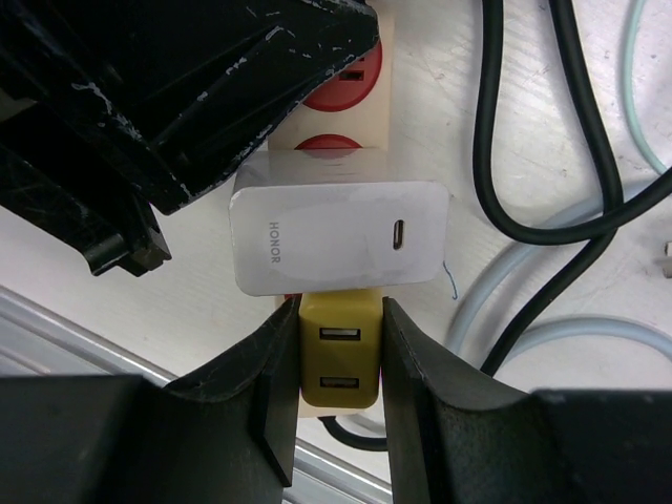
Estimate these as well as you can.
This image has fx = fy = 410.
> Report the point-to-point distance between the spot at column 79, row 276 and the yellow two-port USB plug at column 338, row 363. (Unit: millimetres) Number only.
187
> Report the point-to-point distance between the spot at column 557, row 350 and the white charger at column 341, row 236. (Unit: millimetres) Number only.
147
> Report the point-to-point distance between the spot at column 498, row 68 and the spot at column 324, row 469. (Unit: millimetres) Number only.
230
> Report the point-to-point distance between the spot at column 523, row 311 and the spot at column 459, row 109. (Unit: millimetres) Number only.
95
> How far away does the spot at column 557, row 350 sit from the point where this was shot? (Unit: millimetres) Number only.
200
